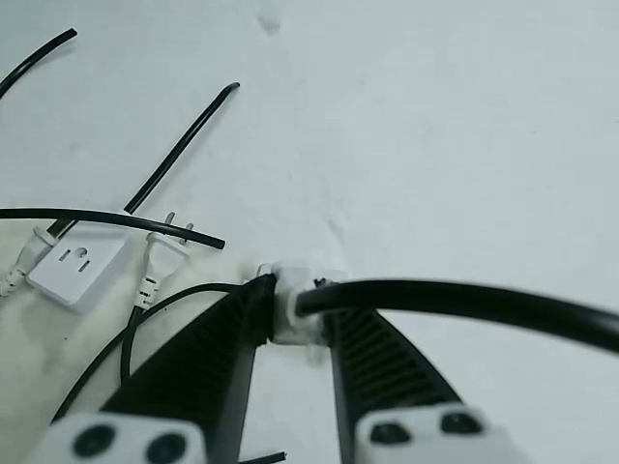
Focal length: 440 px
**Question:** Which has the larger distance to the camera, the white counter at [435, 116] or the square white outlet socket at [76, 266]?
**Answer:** white counter

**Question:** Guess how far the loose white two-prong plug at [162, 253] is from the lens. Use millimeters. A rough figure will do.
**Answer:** 222

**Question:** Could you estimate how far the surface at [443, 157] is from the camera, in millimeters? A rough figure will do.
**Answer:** 279

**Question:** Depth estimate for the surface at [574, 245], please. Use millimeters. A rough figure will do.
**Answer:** 254

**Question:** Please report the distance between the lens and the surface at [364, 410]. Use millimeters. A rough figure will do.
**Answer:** 85

